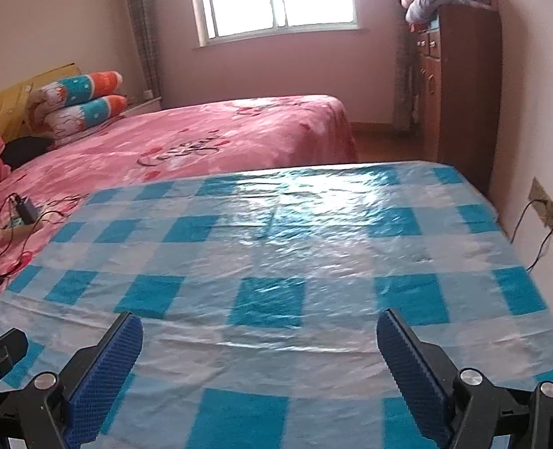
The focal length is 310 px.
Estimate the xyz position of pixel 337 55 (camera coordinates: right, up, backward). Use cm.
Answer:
(49.4, 133.3, -219.8)

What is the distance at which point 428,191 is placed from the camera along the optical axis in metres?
0.362

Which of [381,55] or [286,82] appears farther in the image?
[286,82]

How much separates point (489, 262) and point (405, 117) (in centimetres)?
230.4

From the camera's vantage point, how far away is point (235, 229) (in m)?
0.349

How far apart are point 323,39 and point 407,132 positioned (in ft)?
3.237

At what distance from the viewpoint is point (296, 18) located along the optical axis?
2221 mm

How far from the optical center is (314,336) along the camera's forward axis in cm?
21.5

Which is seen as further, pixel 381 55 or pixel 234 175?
pixel 381 55

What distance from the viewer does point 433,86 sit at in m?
1.351

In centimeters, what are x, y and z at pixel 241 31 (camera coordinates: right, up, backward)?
(-29.7, 172.6, -242.7)

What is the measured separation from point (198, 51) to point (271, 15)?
0.751 metres

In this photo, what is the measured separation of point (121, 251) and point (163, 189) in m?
0.161

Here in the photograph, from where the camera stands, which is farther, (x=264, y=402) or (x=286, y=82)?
(x=286, y=82)

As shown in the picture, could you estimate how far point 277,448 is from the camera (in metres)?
0.146

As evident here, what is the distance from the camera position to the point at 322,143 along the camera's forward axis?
3.840ft

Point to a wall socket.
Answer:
(551, 218)

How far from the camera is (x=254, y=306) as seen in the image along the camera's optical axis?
24.8 centimetres
